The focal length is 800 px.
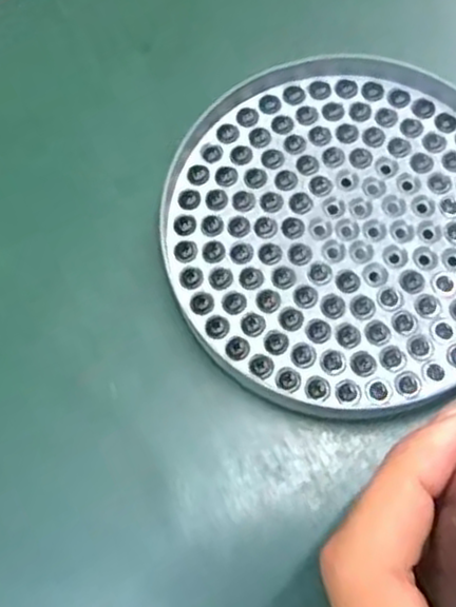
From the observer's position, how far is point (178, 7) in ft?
0.936

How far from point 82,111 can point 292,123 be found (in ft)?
0.242

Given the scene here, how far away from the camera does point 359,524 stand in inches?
6.71

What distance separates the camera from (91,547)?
24.2cm

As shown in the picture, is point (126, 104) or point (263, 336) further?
point (126, 104)

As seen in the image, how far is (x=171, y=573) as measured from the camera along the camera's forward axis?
0.783 ft

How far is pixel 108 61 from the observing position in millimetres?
281

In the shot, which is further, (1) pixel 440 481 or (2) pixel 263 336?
(2) pixel 263 336

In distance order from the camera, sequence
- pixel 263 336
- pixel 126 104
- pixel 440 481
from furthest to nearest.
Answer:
pixel 126 104, pixel 263 336, pixel 440 481

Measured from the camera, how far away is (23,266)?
261 mm

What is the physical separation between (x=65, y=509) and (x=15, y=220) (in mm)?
93

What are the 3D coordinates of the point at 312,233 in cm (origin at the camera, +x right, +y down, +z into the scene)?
(2.7, -2.2, 25.0)

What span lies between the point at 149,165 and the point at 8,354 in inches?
3.01

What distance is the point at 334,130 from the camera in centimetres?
26.1

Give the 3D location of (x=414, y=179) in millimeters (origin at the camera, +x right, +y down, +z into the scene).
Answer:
(60, -40, 255)

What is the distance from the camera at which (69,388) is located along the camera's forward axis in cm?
25.5

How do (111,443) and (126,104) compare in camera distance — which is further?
(126,104)

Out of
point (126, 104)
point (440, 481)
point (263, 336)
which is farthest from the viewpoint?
point (126, 104)

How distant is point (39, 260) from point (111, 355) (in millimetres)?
39

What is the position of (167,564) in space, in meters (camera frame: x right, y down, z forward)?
(-0.017, 0.075, 0.240)

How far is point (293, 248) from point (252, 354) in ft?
0.119

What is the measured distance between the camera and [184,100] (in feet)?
0.908

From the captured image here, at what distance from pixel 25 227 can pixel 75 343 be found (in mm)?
42
